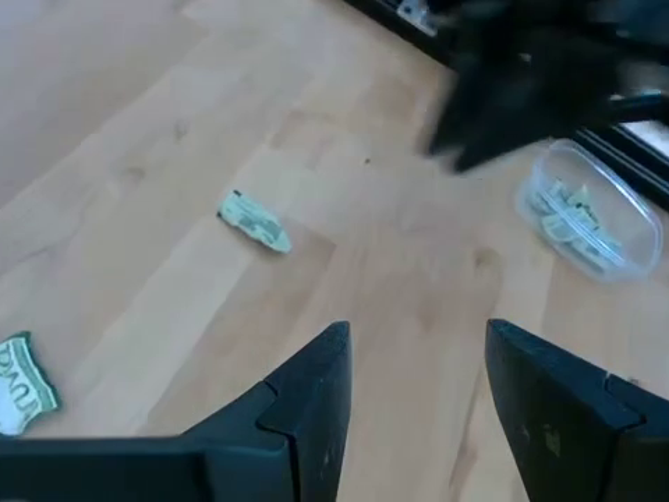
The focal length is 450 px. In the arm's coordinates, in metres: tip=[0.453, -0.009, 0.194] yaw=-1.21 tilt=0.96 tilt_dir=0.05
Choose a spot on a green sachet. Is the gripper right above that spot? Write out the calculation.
Green sachet: pixel (10, 395)
Going straight down, the gripper lands at: (257, 446)
Error right in the image ≈ -0.125 m
Error up in the image ≈ 0.015 m
Image right, in the arm's axes = (cos(yaw), sin(yaw)) = (cos(-1.21), sin(-1.21)) = (0.353, -0.936)
Image up, in the arm's axes = (-sin(yaw), cos(yaw)) = (0.936, 0.353)
Move = error right × image right + error up × image up = -0.125 × (0.353, -0.936) + 0.015 × (0.936, 0.353) = (-0.030, 0.122) m
New position = tip + move = (0.453, -0.009) + (-0.030, 0.122) = (0.423, 0.113) m
Length of the move = √((-0.030)² + 0.122²) = 0.126 m
Lined up (within 0.02 m)? 0.126 ≥ 0.02, so no
